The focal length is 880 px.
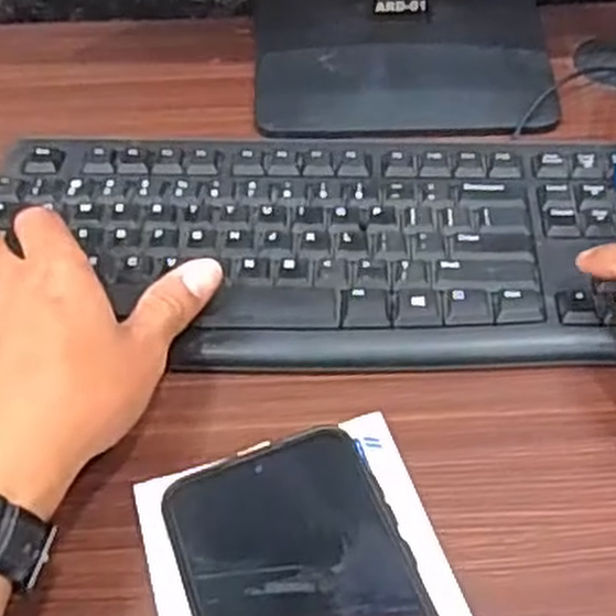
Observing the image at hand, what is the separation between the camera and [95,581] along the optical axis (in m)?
0.35

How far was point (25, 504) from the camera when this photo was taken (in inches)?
11.66

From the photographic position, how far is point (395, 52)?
55.8 cm

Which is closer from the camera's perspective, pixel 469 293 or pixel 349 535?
pixel 349 535

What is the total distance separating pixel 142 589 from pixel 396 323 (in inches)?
6.06

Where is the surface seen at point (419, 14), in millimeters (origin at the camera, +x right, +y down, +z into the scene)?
(76, -201, 584)

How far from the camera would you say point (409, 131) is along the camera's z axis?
518 millimetres

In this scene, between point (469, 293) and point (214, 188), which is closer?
point (469, 293)

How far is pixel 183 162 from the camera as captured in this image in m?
0.48

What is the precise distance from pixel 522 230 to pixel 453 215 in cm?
3.6

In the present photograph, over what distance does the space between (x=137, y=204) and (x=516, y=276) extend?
198 mm

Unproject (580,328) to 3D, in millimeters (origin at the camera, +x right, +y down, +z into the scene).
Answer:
(126, 9, 398)

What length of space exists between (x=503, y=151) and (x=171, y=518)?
0.27 metres

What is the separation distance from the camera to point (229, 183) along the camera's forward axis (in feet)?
1.54

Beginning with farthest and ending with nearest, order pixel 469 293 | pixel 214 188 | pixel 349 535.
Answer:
pixel 214 188 > pixel 469 293 > pixel 349 535

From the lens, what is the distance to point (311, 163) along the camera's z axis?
47.8 cm

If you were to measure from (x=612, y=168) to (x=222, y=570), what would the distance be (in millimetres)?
291

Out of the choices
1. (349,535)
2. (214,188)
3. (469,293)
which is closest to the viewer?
(349,535)

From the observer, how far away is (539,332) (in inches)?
15.72

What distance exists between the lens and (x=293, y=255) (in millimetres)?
432

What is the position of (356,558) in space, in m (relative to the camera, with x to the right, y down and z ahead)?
(0.019, 0.092, 0.331)

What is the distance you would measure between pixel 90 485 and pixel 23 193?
17.9cm
